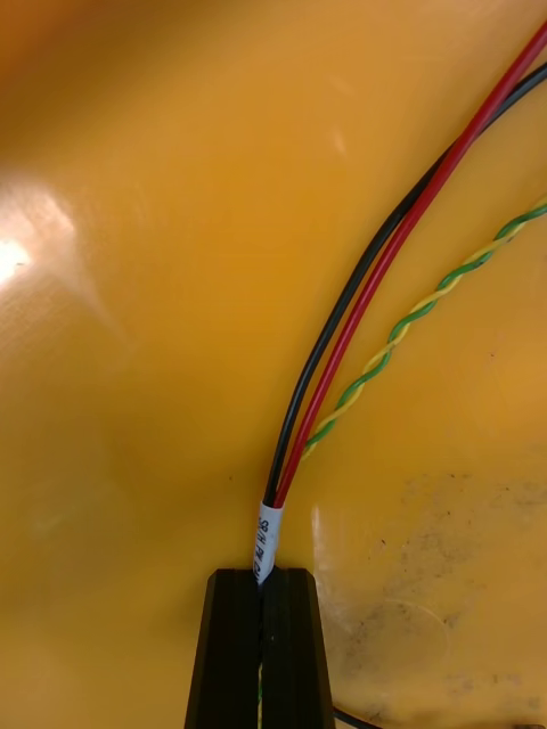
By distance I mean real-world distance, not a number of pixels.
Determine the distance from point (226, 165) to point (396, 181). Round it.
My estimate is 1 inch.
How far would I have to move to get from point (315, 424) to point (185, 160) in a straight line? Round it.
Around 2 inches, point to point.
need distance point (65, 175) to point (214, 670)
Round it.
Best guess: 3 inches.
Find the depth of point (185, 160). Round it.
3 inches or so.
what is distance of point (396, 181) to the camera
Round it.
Estimated at 3 inches.
